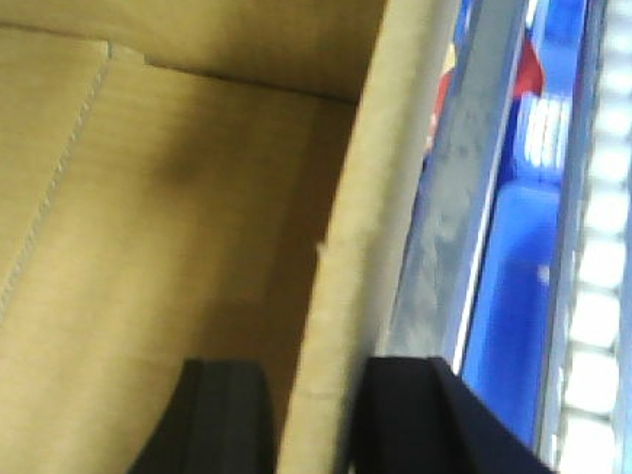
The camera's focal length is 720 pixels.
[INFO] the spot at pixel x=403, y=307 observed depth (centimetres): 35.7
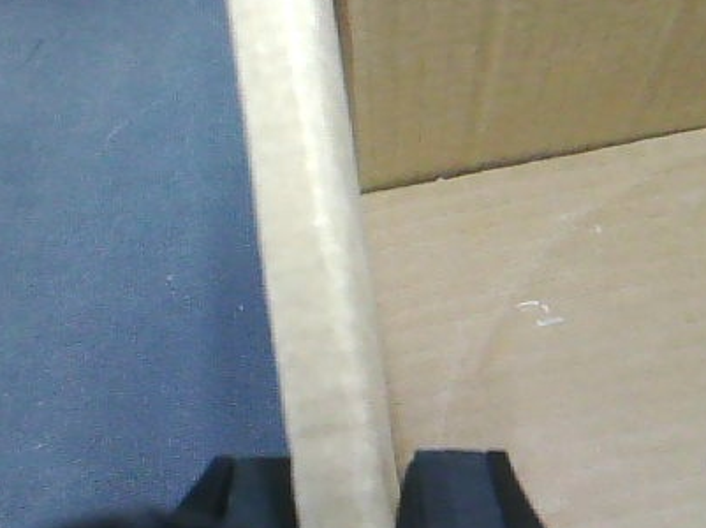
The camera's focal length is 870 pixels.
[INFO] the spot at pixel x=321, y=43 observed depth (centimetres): 10.8
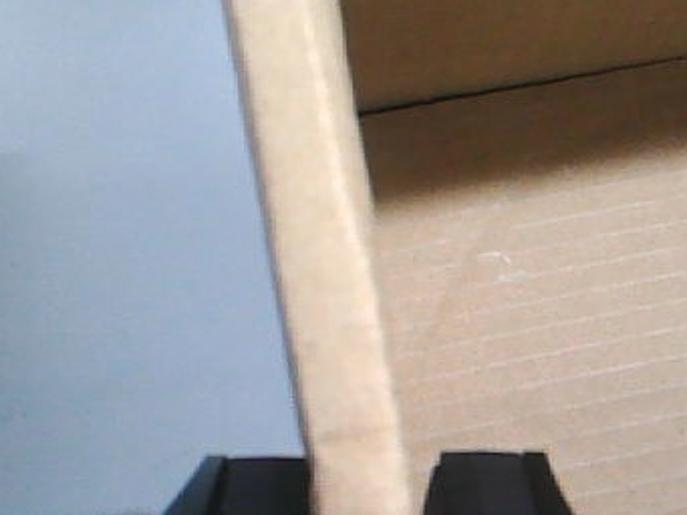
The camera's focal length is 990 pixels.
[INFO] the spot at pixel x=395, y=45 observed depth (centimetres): 27.6
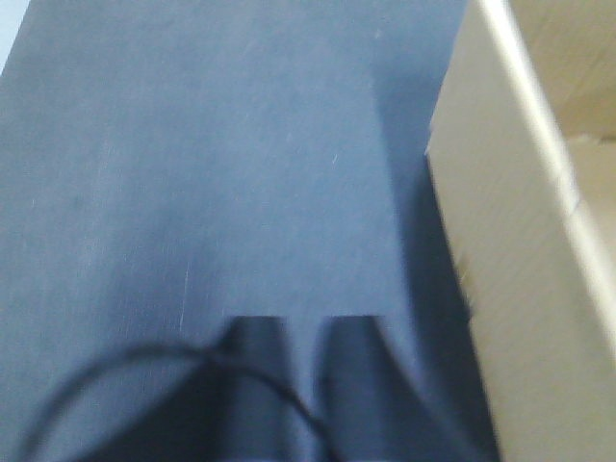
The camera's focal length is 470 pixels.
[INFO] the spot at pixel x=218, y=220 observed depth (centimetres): 45.5
